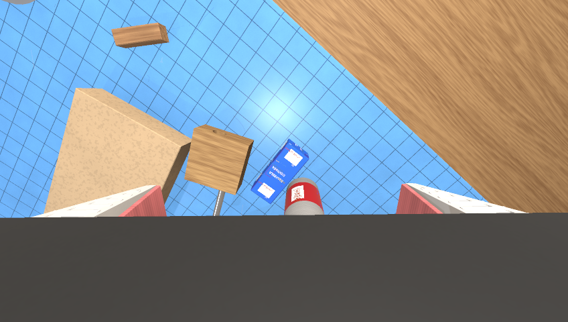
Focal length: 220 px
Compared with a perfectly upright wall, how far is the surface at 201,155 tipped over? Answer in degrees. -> 90
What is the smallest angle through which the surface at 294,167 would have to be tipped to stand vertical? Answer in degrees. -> 90
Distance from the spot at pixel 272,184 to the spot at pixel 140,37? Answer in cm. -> 21
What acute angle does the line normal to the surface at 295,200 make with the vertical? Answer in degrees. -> 90
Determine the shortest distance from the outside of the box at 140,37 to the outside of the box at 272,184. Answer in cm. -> 17
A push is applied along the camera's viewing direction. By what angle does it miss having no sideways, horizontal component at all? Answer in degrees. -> 18
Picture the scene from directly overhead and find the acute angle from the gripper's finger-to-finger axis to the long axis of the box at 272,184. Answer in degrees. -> 52
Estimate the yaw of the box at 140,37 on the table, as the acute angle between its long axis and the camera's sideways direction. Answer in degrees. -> 6
